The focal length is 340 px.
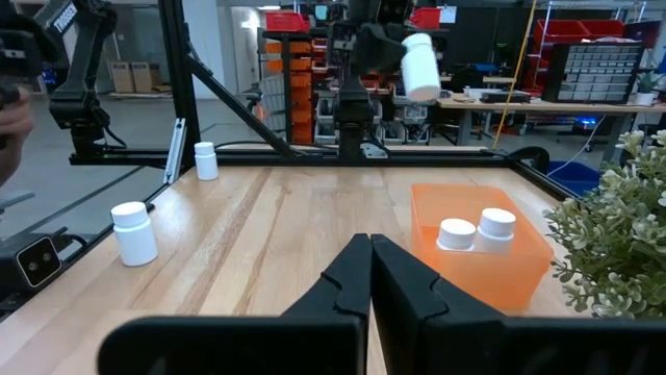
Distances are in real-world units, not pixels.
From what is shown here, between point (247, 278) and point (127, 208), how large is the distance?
0.530ft

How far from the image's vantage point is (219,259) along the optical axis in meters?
0.39

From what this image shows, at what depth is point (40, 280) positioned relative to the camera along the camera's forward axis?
0.36m

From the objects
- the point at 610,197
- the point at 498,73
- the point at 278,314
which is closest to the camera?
the point at 610,197

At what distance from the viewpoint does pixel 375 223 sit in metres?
0.49

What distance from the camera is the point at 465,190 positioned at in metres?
0.45

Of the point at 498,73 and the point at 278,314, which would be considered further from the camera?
the point at 498,73

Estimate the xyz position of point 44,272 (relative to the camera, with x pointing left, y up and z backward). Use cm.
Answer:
(32.5, -9.5, -37.0)

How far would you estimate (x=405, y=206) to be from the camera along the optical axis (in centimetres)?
54.3

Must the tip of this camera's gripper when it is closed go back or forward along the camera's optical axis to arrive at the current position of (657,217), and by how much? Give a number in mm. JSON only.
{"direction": "forward", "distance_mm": 74}

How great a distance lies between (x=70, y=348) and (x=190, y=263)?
13.2 centimetres

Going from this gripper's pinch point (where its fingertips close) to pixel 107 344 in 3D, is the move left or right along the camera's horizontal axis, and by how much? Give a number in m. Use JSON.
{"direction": "left", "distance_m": 0.034}

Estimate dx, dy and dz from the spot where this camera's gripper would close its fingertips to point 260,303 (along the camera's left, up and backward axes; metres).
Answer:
(0.082, -0.095, -0.216)

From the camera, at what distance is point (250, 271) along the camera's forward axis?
37.2 cm

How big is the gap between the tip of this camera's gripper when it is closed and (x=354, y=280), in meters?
0.04

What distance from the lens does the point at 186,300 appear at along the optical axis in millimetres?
325

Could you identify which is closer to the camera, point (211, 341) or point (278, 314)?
point (211, 341)

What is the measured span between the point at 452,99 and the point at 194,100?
6.310 ft

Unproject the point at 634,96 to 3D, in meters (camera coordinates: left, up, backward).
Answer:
(-1.974, 0.598, -2.169)

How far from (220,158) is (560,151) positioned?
11.570 feet

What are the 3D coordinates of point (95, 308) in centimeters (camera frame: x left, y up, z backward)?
(22.4, -11.4, -30.8)

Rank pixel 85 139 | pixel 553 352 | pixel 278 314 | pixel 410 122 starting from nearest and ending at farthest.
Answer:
pixel 553 352 → pixel 278 314 → pixel 85 139 → pixel 410 122

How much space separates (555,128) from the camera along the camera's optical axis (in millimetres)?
3720

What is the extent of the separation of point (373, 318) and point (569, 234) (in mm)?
165

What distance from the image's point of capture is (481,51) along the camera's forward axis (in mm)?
3496

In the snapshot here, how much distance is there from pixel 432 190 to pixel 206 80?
50.3 cm

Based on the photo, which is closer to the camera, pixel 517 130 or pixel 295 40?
pixel 295 40
